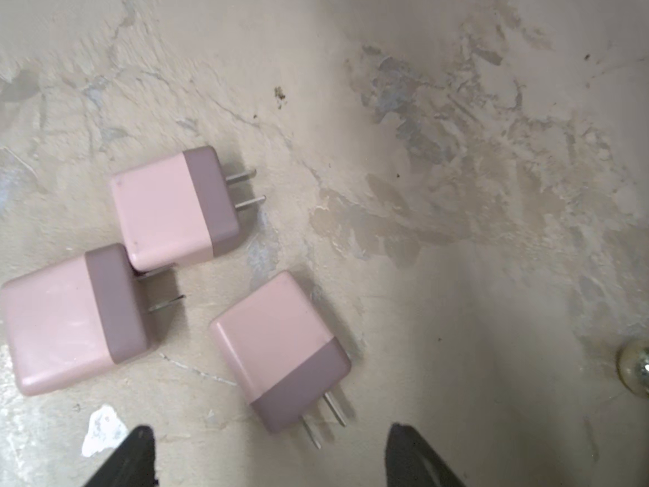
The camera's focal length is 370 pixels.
how far to the dusty pink plug near column 286, row 357 from the fingertips
A. 20 mm B. 31 mm C. 78 mm D. 49 mm
Answer: D.
